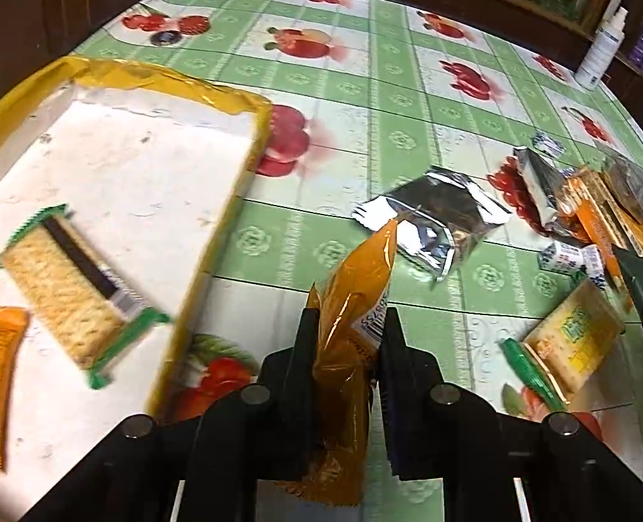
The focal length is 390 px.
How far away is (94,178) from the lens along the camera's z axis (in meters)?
0.226

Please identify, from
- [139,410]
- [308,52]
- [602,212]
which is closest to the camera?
[139,410]

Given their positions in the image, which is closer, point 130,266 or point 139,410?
point 139,410

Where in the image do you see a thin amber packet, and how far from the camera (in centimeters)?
(351,310), 9.8 centimeters

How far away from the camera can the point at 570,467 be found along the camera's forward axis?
53 millimetres

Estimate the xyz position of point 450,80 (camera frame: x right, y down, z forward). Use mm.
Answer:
(151, -210, 405)

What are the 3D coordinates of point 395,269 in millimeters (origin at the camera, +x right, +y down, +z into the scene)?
(44, 6, 230)

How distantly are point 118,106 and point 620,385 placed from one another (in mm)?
428

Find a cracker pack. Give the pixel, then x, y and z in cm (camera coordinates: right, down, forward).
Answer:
(73, 291), at (-12.0, 1.8, 16.2)

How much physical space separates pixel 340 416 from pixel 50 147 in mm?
274

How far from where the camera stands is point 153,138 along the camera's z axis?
0.255 meters

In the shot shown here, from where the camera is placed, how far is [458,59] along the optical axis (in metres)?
0.450

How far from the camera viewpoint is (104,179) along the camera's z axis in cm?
22.7

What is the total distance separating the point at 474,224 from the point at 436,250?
39 mm

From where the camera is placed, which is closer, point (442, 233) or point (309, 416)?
point (309, 416)

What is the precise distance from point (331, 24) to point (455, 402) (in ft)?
1.613

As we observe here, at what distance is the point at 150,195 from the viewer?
22.7 centimetres

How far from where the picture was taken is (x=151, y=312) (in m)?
0.171

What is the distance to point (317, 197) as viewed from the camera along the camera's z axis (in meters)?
0.255
